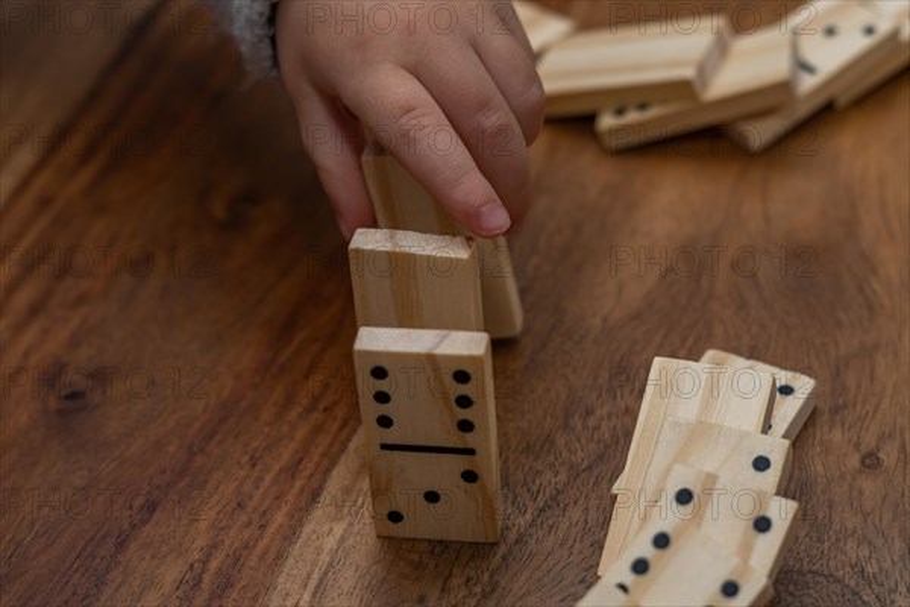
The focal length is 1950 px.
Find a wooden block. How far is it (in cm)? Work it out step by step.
Position in the image: (429, 433)
Endpoints: (413, 330), (448, 539)
Size in the image = sqrt((448 - 413)^2 + (539 - 330)^2) = 212 px
Actual size: about 7.1 cm
Distance = focal length * actual size / size in the image = 1950 * 7.1 / 212 = 65.3 cm
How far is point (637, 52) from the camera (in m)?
0.861
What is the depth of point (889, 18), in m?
0.871
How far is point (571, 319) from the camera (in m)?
0.761
